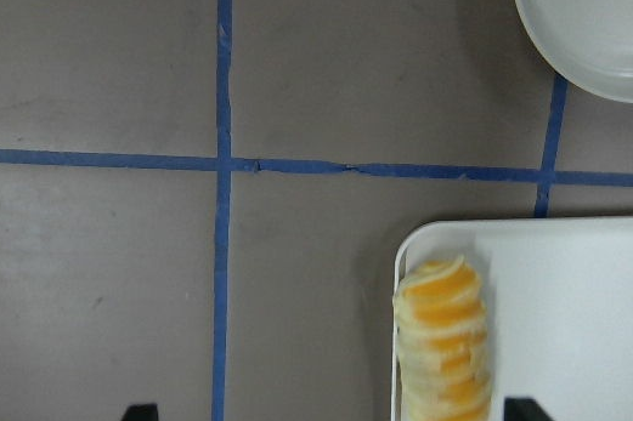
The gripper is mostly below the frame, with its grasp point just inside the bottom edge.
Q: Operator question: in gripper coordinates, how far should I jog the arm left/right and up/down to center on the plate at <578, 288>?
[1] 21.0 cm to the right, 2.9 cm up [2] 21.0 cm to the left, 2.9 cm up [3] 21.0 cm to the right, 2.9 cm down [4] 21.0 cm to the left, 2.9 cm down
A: 3
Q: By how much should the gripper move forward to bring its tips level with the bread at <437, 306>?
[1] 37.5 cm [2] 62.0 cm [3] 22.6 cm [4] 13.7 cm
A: 3
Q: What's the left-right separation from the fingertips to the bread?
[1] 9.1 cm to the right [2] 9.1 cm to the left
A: 1
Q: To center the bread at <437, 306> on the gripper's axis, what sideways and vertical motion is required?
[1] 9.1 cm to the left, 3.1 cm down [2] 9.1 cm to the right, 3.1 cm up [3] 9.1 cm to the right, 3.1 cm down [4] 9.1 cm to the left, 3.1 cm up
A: 3
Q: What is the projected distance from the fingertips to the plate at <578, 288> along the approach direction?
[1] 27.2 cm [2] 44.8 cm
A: 1
